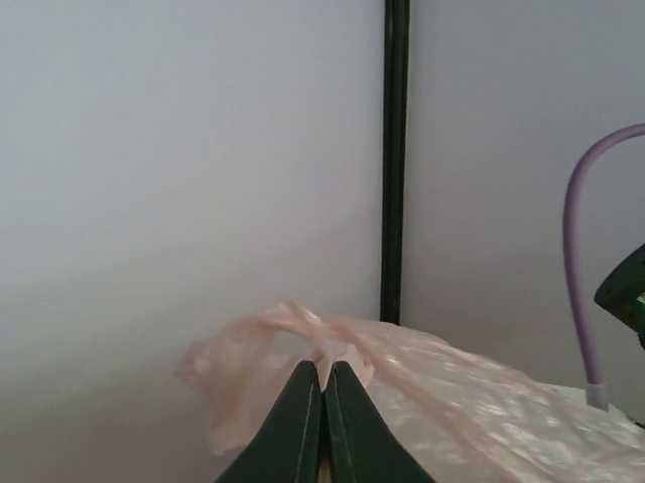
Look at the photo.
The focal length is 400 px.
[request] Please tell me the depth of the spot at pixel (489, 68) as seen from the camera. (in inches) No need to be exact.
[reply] 22
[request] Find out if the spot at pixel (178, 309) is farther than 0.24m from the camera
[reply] Yes
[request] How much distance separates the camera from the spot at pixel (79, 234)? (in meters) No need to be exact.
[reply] 0.33
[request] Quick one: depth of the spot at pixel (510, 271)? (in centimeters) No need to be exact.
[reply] 63
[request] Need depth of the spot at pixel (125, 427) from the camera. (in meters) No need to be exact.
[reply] 0.41
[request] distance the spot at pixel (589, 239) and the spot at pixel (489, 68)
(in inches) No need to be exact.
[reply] 11
